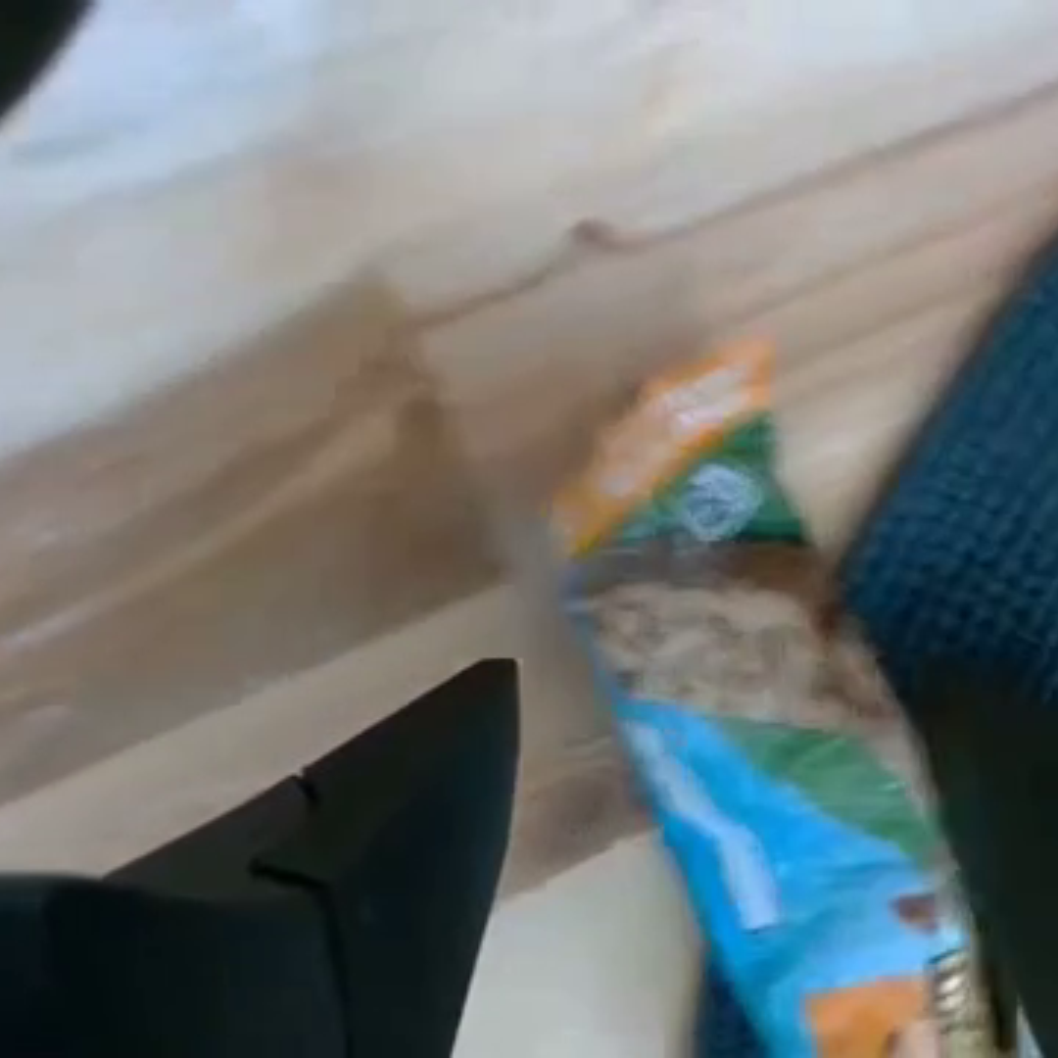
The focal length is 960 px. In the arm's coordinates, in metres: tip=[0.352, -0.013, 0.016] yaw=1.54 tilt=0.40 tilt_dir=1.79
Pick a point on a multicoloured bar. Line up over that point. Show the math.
Multicoloured bar: pixel (736, 692)
Going straight down, the gripper lands at: (727, 698)
Error right in the image ≈ 0.001 m
Error up in the image ≈ 0.001 m
Image right, in the arm's axes = (cos(yaw), sin(yaw)) = (cos(1.54), sin(1.54)) = (0.031, 1.000)
Image up, in the arm's axes = (-sin(yaw), cos(yaw)) = (-1.000, 0.031)
Move = error right × image right + error up × image up = 0.001 × (0.031, 1.000) + 0.001 × (-1.000, 0.031) = (-0.001, 0.001) m
Goal = tip + move = (0.352, -0.013) + (-0.001, 0.001) = (0.351, -0.012) m
Length of the move = √((-0.001)² + 0.001²) = 0.001 m
Lined up before the move (within 0.02 m)? 0.001 < 0.02, so yes
